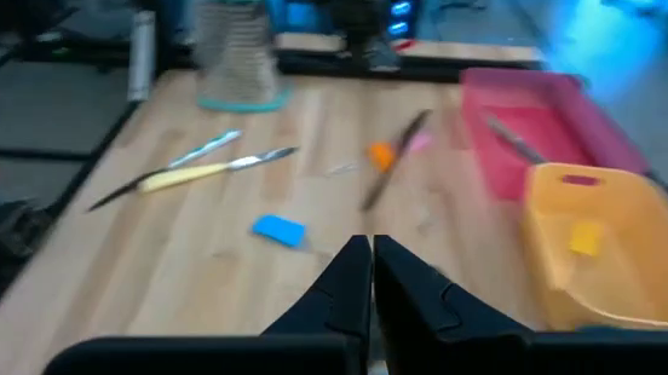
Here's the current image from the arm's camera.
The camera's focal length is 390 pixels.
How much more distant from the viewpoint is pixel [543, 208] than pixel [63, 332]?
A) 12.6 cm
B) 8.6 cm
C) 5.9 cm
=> A
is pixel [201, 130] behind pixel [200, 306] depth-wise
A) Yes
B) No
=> A
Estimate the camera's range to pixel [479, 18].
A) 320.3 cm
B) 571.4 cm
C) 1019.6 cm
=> A
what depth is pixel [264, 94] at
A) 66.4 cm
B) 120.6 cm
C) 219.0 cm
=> A
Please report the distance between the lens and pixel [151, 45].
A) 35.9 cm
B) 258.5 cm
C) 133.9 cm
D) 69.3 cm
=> D
